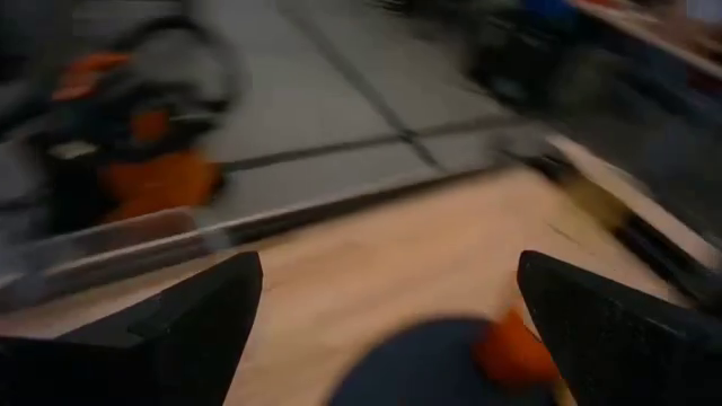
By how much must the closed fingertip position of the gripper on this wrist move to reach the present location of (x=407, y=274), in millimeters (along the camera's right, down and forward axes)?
(46, 67, 350)

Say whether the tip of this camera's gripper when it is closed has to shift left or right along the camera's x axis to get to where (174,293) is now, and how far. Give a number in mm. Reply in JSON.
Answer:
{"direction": "left", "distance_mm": 49}

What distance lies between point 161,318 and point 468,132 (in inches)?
97.42

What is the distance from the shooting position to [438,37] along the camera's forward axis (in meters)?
3.482

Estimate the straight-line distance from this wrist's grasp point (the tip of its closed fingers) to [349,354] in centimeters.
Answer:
29.8

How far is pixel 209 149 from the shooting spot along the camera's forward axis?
1.710 meters

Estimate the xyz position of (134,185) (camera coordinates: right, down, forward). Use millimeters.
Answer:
(-692, -63, 1098)

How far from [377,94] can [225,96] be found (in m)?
0.991

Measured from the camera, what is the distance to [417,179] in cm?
57.2

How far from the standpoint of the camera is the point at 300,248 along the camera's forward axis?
0.453 meters

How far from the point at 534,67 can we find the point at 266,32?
77.46 inches

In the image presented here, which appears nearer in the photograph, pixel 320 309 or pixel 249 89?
pixel 320 309

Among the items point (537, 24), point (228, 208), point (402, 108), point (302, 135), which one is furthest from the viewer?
point (537, 24)

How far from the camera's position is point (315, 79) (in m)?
2.408

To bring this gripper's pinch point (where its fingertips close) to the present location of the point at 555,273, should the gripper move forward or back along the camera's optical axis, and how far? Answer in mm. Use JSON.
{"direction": "back", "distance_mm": 20}

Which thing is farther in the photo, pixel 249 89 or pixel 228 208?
pixel 249 89

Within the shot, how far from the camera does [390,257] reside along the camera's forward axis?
0.473 meters

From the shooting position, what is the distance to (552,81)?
2788 mm

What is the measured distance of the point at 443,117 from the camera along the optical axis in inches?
95.92

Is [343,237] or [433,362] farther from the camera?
[343,237]

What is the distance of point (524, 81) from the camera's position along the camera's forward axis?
265.7 cm

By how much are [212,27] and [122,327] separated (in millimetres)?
3002

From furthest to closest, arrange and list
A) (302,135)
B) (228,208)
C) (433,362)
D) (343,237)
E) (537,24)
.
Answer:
(537,24), (302,135), (228,208), (343,237), (433,362)

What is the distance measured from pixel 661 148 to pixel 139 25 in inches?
131.61

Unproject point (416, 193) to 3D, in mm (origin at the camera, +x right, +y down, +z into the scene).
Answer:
(83, -20, 570)

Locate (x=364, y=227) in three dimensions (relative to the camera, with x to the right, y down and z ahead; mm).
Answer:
(2, 29, 501)

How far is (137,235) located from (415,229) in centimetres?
34.3
